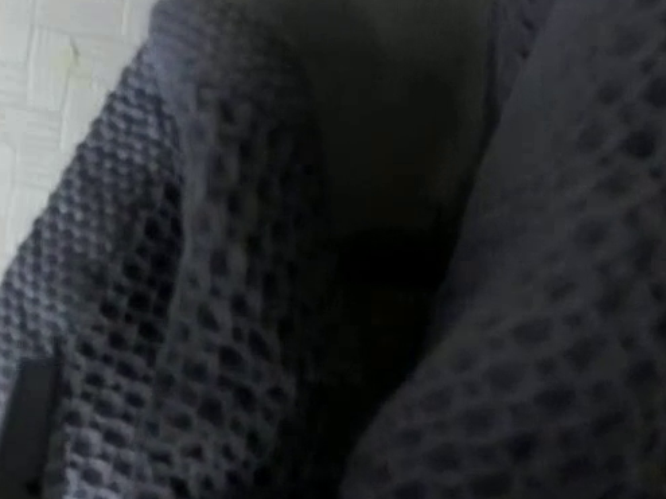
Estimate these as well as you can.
(1) What's the camera's distance to the spot at (x=27, y=70)? A rough figure will do. Write numbers in words.
Solution: Eighteen centimetres.
(2) What's the camera's distance to the spot at (x=544, y=455)? A rough figure will do. Write numbers in words.
Solution: Eleven centimetres.
(3) What's the camera's distance to the spot at (x=182, y=2)? A rough figure will do. Write numbers in words.
Solution: Seventeen centimetres.
(4) What's the camera's distance to the spot at (x=322, y=105)? A rough figure will do. Write numbers in words.
Solution: Twenty centimetres.
